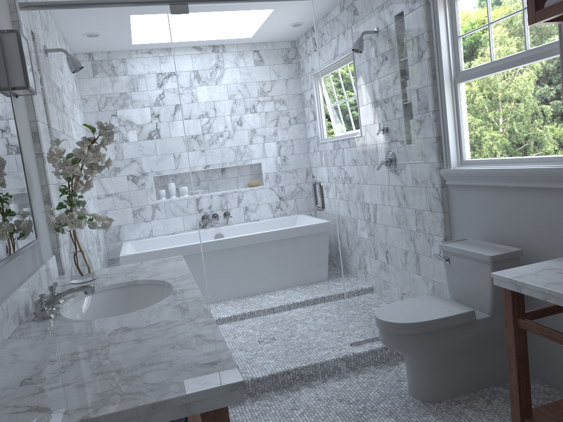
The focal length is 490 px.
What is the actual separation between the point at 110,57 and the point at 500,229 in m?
6.45

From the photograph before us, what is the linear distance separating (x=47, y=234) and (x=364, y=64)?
5283mm

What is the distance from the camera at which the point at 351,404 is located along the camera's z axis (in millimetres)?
2567

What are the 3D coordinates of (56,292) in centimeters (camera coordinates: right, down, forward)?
(-97, 35, 210)

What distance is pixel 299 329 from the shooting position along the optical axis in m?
5.02

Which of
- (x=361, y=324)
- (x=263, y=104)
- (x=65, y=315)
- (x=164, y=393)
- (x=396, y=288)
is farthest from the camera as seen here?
(x=263, y=104)

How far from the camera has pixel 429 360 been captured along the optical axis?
246 centimetres

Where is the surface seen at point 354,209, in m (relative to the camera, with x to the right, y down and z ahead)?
(0.94, -0.02, 6.27)

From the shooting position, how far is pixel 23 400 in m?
1.07

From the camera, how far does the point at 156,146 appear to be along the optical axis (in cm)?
690

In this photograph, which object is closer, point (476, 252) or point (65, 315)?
point (65, 315)

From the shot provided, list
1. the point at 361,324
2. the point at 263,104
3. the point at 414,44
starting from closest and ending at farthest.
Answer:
the point at 361,324
the point at 414,44
the point at 263,104

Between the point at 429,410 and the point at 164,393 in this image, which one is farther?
the point at 429,410

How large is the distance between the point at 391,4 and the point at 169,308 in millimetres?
6326

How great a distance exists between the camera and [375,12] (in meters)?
6.83

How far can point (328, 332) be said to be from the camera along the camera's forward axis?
501cm

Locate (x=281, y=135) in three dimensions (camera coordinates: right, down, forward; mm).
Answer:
(-4, -1120, 7223)

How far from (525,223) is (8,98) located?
2473 millimetres

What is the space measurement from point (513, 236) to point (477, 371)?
0.74 metres

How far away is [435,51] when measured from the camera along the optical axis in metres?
2.97

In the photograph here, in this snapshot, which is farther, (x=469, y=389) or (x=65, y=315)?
(x=469, y=389)

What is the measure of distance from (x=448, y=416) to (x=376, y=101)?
4736 mm

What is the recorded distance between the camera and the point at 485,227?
2810 millimetres
